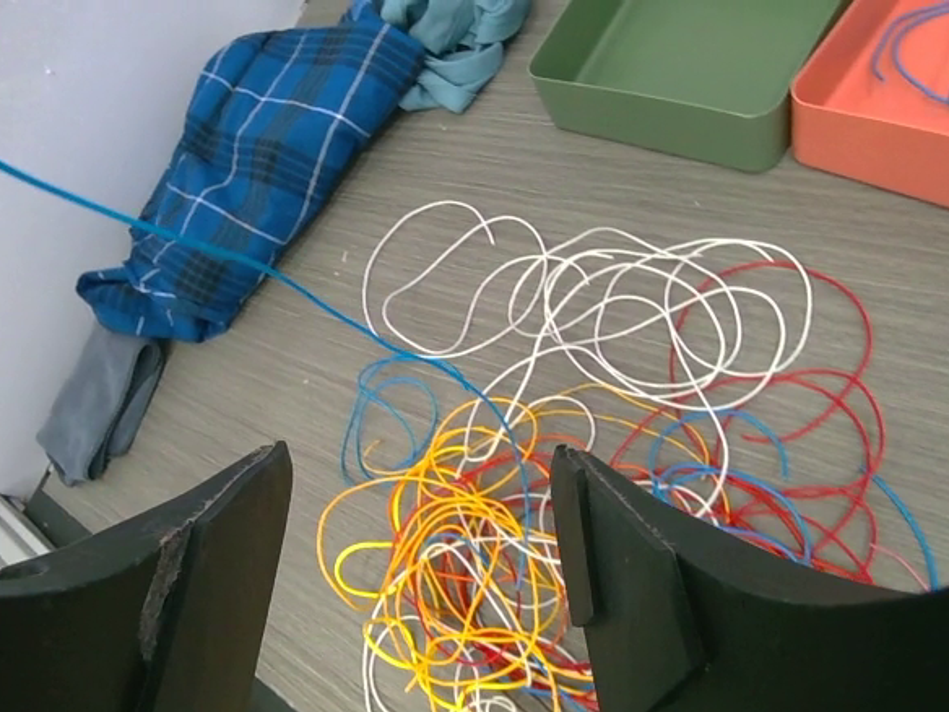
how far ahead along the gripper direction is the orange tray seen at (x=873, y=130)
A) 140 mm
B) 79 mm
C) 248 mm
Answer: C
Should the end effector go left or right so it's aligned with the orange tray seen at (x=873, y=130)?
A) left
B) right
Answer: B
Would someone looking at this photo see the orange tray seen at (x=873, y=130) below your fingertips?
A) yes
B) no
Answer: B
